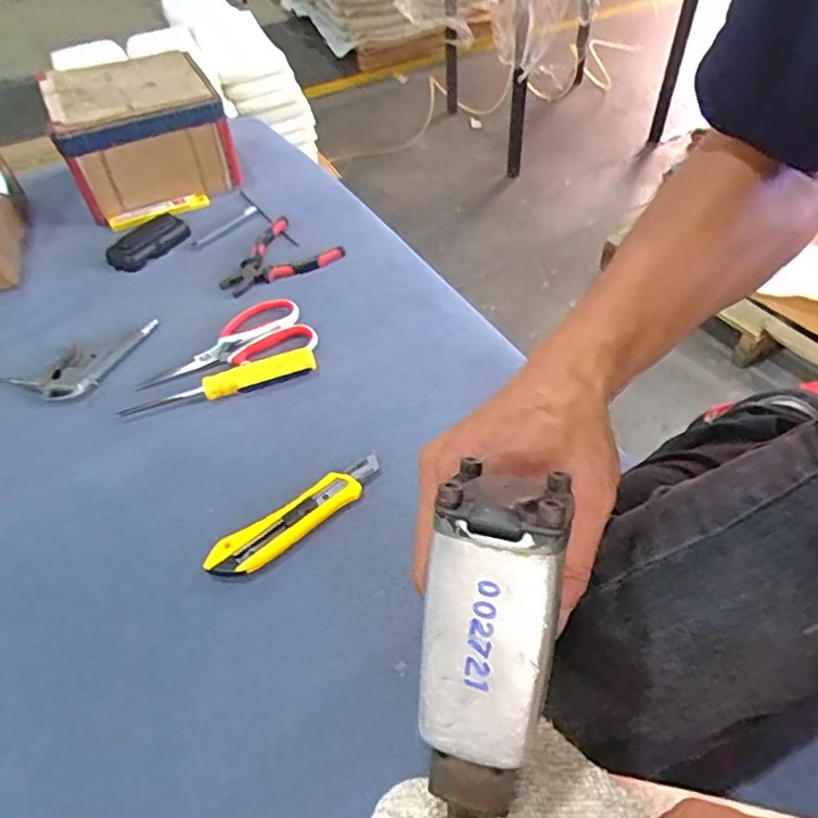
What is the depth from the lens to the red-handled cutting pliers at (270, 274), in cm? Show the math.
Edge pixels: (220, 288), (343, 247)
True size across the view ≈ 16.2 cm
Size in the image = √((343 - 220)² + (288 - 247)²) = 130 px
Focal length ≈ 610 px
Distance = focal length × true size / size in the image = 610 × 16.2 / 130 = 76.0 cm
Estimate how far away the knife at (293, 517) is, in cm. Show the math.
Edge pixels: (206, 572), (380, 465)
True size across the view ≈ 17.4 cm
Size in the image = √((380 - 206)² + (572 - 465)²) = 204 px
Distance = focal length × true size / size in the image = 610 × 17.4 / 204 = 52.0 cm
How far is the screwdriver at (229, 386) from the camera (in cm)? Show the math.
Edge pixels: (118, 415), (315, 357)
True size across the view ≈ 20.7 cm
Size in the image = √((315 - 118)² + (415 - 357)²) = 205 px
Distance = focal length × true size / size in the image = 610 × 20.7 / 205 = 61.6 cm
